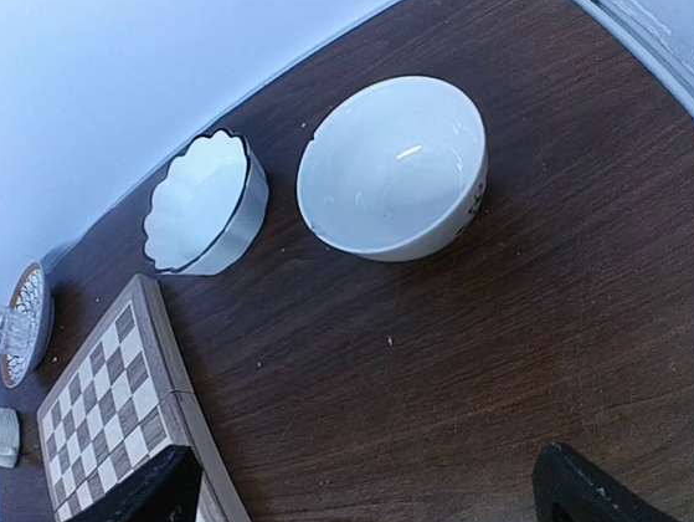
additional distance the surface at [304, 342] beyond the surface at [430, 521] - 8.5 cm
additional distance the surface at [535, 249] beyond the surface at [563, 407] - 3.8 cm
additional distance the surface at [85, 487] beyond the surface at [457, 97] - 11.2 cm
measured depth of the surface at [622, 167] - 21.9 cm
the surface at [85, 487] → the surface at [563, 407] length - 43.9 cm
